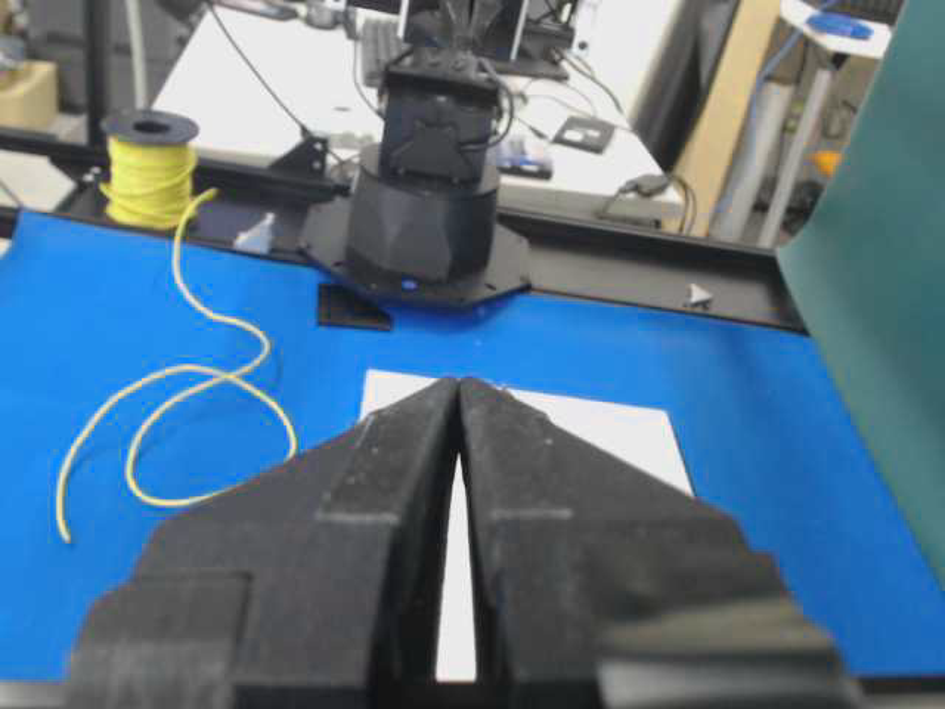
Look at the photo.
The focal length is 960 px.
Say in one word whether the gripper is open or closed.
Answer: Closed
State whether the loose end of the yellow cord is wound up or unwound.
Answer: Unwound, lying in loose curves
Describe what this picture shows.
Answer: A dark two-fingered gripper reaches over a blue work surface with a white rectangle on it, near a spool of yellow cord and a black robot base, with a cluttered white table behind.
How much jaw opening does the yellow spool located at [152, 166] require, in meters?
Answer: approx. 0.068 metres
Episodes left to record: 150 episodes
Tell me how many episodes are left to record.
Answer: There are 150 episodes left to record.
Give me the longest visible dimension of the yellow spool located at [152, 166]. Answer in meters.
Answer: approx. 0.100 metres
